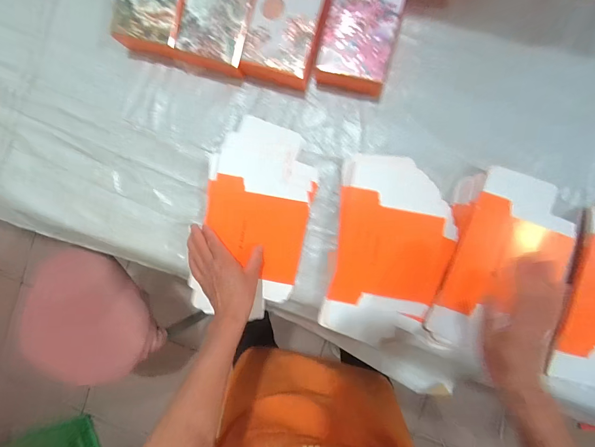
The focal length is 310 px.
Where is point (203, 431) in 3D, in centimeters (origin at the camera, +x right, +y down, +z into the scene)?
(-9.6, 21.2, 31.5)

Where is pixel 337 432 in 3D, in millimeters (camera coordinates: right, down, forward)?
(69, 360, 533)

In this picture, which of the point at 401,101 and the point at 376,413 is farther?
the point at 376,413

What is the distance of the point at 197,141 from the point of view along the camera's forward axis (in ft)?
1.613

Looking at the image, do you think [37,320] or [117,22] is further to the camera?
[37,320]

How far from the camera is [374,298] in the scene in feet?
1.502

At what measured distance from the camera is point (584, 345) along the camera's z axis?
51.1 centimetres

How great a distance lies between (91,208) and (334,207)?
0.403 meters

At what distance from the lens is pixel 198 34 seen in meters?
0.442

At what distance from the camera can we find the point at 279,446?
18.54 inches

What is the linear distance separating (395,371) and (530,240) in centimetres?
31.9

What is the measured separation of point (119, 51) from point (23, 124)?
8.10 inches

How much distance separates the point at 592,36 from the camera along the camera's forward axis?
0.443 metres

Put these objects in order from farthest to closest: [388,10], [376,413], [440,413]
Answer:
1. [440,413]
2. [376,413]
3. [388,10]

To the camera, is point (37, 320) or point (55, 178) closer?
point (55, 178)

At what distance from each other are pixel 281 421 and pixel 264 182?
405 mm

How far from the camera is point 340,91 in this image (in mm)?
473

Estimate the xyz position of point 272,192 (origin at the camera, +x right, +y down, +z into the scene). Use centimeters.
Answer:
(-3.8, -4.7, 47.1)

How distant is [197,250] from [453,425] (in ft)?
3.962

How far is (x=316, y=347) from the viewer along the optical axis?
1.158m

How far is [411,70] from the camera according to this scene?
46.2 centimetres

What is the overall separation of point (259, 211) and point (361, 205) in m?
0.154

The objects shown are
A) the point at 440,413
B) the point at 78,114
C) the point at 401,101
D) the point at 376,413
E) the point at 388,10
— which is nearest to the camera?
the point at 388,10
